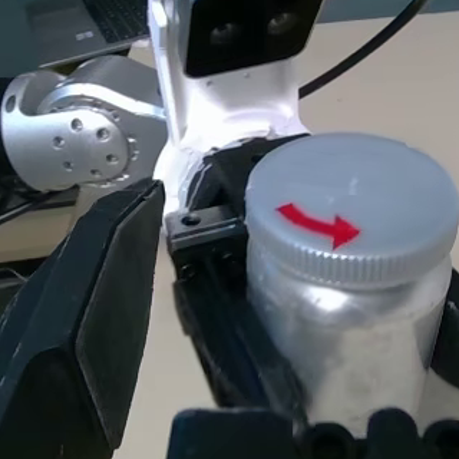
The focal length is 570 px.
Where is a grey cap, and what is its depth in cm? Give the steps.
Pixel: (316, 218)
Opposite edges: (245, 204), (458, 214)
Apparent span = √((458 - 245)² + (214 - 204)²) = 213 px
True span ≈ 5.4 cm
Depth = focal length · true span / apparent span = 570 · 5.4 / 213 = 14.5 cm
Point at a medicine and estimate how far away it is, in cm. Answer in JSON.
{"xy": [365, 319], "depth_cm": 13.9}
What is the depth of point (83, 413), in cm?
7.8
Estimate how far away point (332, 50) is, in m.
0.674
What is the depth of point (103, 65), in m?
0.282
